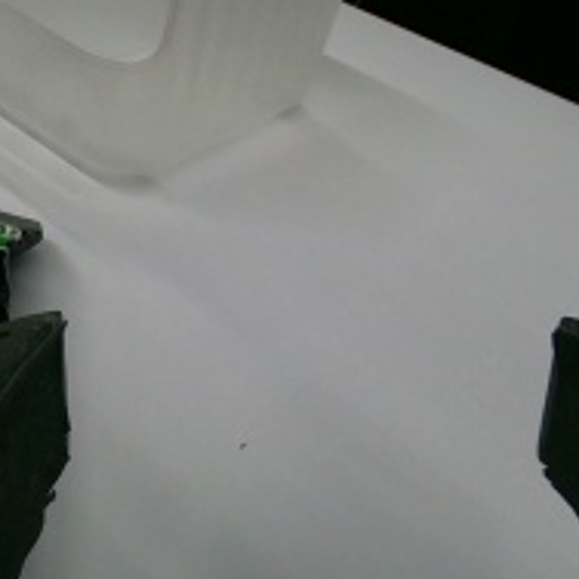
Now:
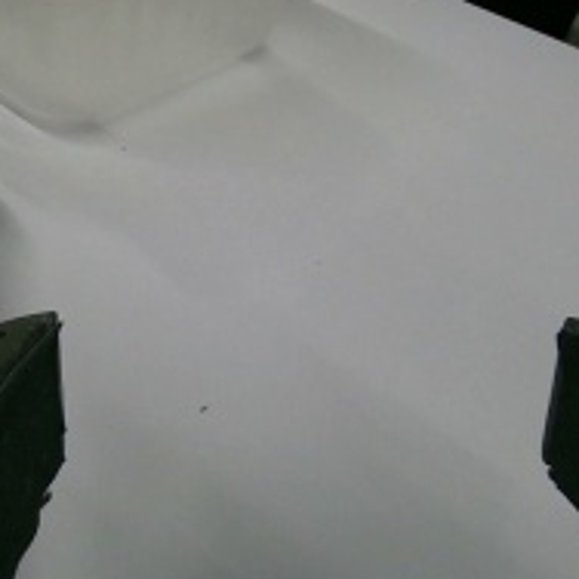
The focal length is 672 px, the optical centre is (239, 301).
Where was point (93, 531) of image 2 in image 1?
[144, 557]
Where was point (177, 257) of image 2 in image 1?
[220, 302]
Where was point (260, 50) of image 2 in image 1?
[296, 109]
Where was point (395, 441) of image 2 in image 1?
[426, 483]
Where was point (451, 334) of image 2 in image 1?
[478, 383]
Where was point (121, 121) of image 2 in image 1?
[167, 173]
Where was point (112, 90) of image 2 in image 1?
[161, 145]
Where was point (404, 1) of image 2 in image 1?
[431, 66]
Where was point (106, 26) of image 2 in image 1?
[161, 88]
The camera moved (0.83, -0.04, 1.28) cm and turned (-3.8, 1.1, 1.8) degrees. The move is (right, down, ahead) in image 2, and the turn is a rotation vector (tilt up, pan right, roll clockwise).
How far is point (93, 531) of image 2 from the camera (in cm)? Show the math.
In image 1: (144, 557)
Lens distortion: small
With the camera's turn undone = (144, 557) rotated by (3.8, -1.1, -1.8) degrees = (140, 511)
Parallax in x = 140 - 93 = 47 px
Pixels from centre = 140 - 239 = -99 px
Depth = (focal length × move right - pixels from centre × move ahead) / parallax = (672 × 0.83 - (-99) × 1.28) / 47 = (557.76 - (-126.72)) / 47 = 684.48 / 47 = 14.6 cm
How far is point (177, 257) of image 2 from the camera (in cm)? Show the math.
In image 1: (220, 302)
Lens distortion: small
With the camera's turn undone = (220, 302) rotated by (3.8, -1.1, -1.8) degrees = (206, 258)
Parallax in x = 206 - 177 = 29 px
Pixels from centre = 206 - 239 = -33 px
Depth = (focal length × move right - pixels from centre × move ahead) / parallax = (672 × 0.83 - (-33) × 1.28) / 29 = (557.76 - (-42.24)) / 29 = 600 / 29 = 20.7 cm
